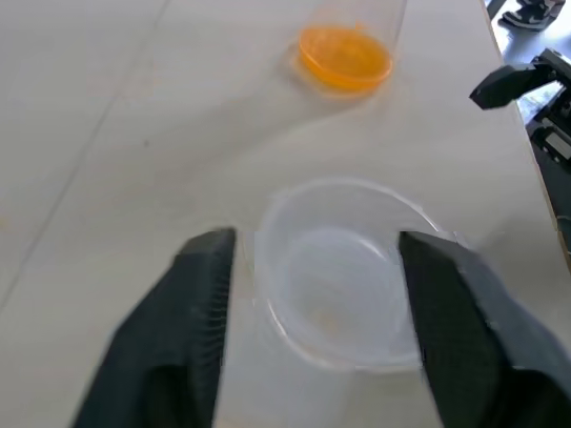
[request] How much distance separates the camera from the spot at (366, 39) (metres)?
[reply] 0.428
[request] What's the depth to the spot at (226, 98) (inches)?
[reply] 13.7
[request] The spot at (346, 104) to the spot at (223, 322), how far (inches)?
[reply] 12.5
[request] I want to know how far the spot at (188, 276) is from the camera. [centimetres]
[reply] 7.5
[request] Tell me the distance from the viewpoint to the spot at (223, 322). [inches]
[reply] 3.1
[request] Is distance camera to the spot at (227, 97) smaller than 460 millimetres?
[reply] Yes
